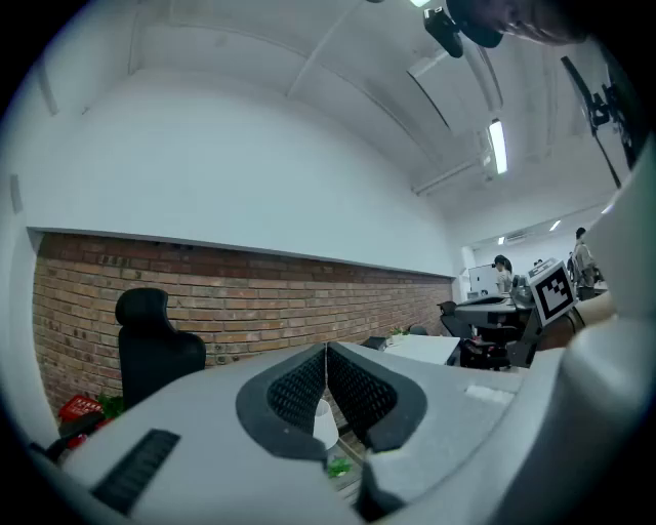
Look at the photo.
camera range to the spot at x=417, y=215: 2.140m
the spot at x=324, y=334 or the spot at x=359, y=158 nearer camera: The spot at x=324, y=334
farther of the spot at x=432, y=171 and the spot at x=345, y=335: The spot at x=432, y=171
distance the spot at x=359, y=158 to the spot at x=417, y=215: 1.268m
